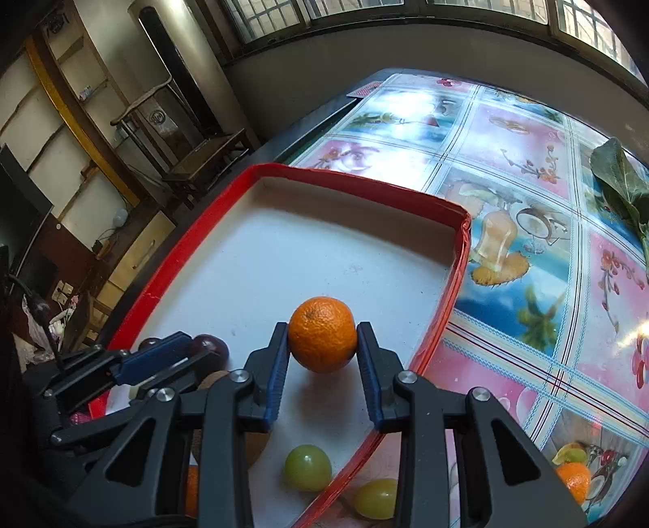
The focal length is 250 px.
In the comparison between pixel (230,160) and pixel (344,76), the closer to the camera is pixel (344,76).
Taking depth into account, pixel (212,179) and pixel (230,160) are 0.144 m apart.
The camera sees pixel (247,288) at a depth of 0.172 m.
